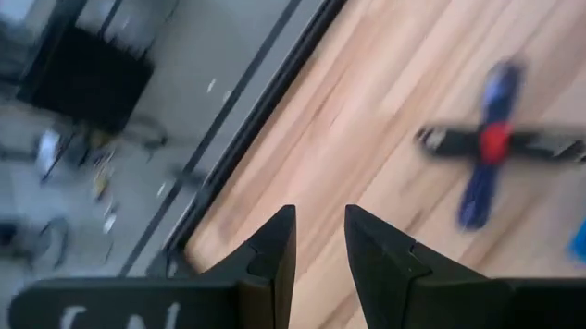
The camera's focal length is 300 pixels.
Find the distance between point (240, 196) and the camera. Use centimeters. 43.3 centimeters, roughly.
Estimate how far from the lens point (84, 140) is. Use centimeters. It's 242.9 centimeters away.
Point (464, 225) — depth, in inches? About 10.6 inches from the camera.
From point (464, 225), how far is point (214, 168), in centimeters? Roughly 32.9 centimeters in a straight line.
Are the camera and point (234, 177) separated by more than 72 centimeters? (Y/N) N
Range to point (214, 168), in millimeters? Somewhere near 447 millimeters.
